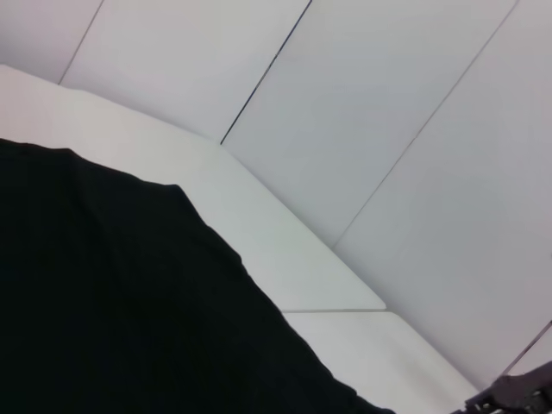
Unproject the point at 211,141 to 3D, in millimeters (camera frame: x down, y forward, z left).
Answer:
(-162, 1243, 138)

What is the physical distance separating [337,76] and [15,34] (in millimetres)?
616

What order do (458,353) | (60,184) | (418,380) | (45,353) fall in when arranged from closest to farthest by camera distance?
(45,353) → (60,184) → (418,380) → (458,353)

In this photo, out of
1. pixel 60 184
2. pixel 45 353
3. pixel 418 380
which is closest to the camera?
pixel 45 353

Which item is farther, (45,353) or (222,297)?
(222,297)

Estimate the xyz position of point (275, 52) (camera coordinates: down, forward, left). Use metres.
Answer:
(-0.361, 1.202, -0.013)

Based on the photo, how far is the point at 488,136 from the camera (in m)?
0.939

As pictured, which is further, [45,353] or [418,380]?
[418,380]

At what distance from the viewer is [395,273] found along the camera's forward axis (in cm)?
101.0

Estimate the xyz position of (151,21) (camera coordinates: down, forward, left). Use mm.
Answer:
(-362, 1017, 228)

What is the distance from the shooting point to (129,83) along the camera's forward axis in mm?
1061

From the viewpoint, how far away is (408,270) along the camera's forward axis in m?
0.996

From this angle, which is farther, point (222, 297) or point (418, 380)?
point (418, 380)

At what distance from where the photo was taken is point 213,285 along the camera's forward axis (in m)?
0.621

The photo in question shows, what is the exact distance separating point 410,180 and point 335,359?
460 mm

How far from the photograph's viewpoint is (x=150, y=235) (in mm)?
633

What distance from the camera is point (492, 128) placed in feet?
3.072

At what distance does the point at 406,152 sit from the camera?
1.020 metres

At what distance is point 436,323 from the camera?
3.144 ft

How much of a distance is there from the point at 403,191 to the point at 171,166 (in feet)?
1.454

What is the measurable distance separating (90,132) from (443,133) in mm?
624

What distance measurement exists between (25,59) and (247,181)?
1.565 feet

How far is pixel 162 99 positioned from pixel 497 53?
0.658 metres
